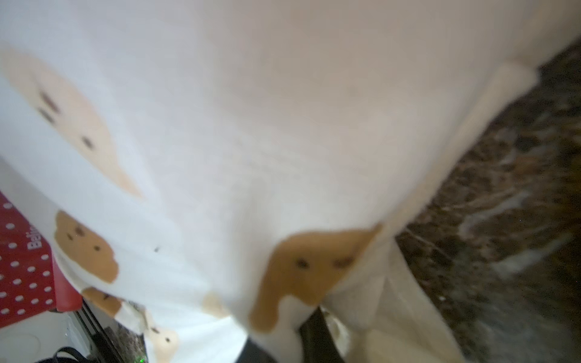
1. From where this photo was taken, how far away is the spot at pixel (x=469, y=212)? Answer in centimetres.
7.8
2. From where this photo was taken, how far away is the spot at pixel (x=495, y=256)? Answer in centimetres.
7.5
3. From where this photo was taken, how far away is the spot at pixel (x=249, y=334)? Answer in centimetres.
6.4
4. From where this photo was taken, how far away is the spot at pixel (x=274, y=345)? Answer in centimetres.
6.4
